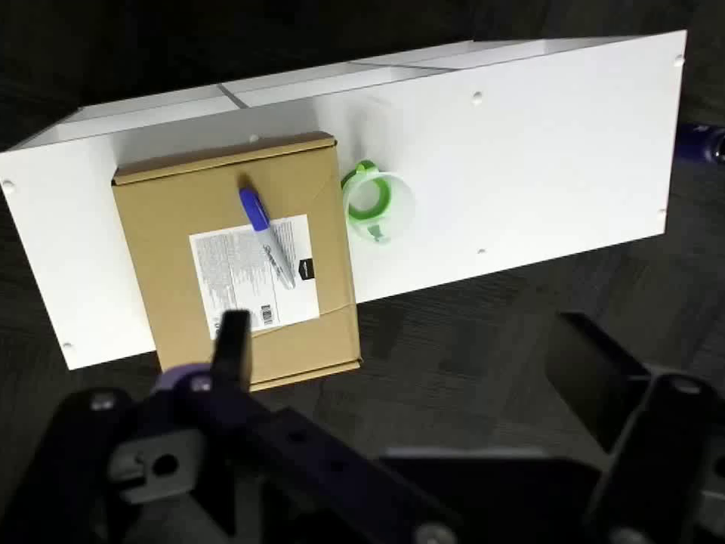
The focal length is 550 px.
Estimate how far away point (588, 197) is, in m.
0.811
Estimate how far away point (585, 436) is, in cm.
183.5
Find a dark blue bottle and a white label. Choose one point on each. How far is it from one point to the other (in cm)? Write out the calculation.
Dark blue bottle: pixel (712, 144), depth ≈ 127.7 cm
White label: pixel (242, 285), depth ≈ 67.0 cm
Offset in the image plane ≈ 106.7 cm
Depth offset = 127.7 − 67.0 = 60.7 cm
Straight-line distance = √(offset in the image plane² + depth offset²) = √(106.7² + 60.7²) = 122.8 cm
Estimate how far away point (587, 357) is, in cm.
14.0
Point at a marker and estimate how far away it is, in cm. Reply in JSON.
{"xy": [259, 220], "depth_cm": 62.5}
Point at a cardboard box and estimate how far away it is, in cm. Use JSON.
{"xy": [175, 191], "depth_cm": 61.1}
